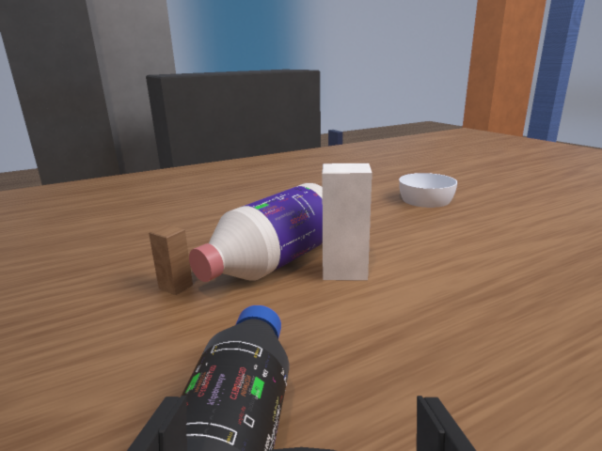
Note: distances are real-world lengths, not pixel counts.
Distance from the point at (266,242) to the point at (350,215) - 76mm
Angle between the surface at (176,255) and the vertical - 0°
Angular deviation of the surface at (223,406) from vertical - 79°
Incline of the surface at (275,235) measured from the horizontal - 65°
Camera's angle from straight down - 68°
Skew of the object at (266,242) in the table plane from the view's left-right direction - 50°
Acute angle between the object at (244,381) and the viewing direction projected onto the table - 7°
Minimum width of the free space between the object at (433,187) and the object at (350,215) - 187mm
